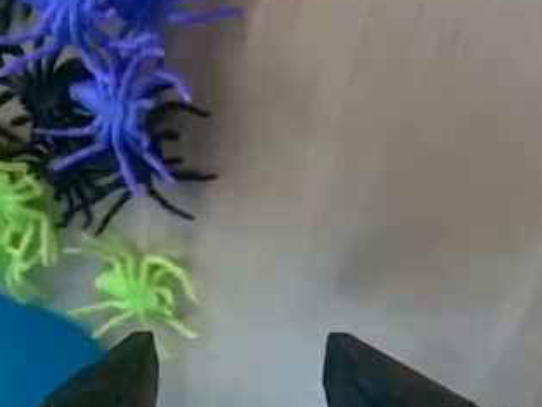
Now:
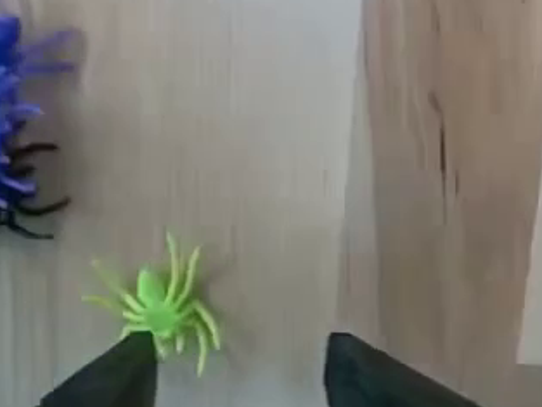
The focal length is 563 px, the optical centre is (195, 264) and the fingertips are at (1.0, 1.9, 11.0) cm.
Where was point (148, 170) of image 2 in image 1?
[315, 155]
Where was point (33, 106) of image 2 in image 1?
[176, 78]
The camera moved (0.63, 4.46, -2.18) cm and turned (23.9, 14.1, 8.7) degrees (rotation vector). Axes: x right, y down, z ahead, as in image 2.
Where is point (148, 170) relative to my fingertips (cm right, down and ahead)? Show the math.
Match in image 1: (315, 155)
Lens distortion: small
With the camera's turn undone = (315, 155) rotated by (-23.9, -14.1, -8.7) degrees = (174, 387)
Shift in y = 387 - 170 = 217 px
Pixels from centre = 387 - 264 = 123 px
Depth = (focal length × move down - pixels from centre × move ahead) / shift = (563 × 4.46 - 123 × (-2.18)) / 217 = (2510.98 - (-268.14)) / 217 = 2779.12 / 217 = 12.8 cm
Right of the camera = (x - centre x) × depth / focal length = (148 - 195) × 12.8 / 563 = -1.1 cm
Down from the camera = (y - centre y) × depth / focal length = (170 - 264) × 12.8 / 563 = -2.1 cm
Offset = (right, down, depth) - fingertips = (-1.1, -2.1, 12.8) - (1.0, 1.9, 11.0) = (-2.1, -4.0, 1.8) cm
If I closed now, would that point be between the fingertips? no
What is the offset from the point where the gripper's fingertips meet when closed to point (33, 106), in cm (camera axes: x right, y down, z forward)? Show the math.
Match in image 1: (176, 78)
Lens distortion: small
With the camera's turn undone = (176, 78) rotated by (-23.9, -14.1, -8.7) degrees = (26, 333)
Shift in y = 333 - 106 = 227 px
Pixels from centre = 333 - 264 = 69 px
Depth = (focal length × move down - pixels from centre × move ahead) / shift = (563 × 4.46 - 69 × (-2.18)) / 227 = (2510.98 - (-150.42)) / 227 = 2661.4 / 227 = 11.7 cm
Right of the camera = (x - centre x) × depth / focal length = (33 - 195) × 11.7 / 563 = -3.4 cm
Down from the camera = (y - centre y) × depth / focal length = (106 - 264) × 11.7 / 563 = -3.3 cm
Offset = (right, down, depth) - fingertips = (-3.4, -3.3, 11.7) - (1.0, 1.9, 11.0) = (-4.4, -5.2, 0.7) cm
If I closed now, would that point be between the fingertips? no
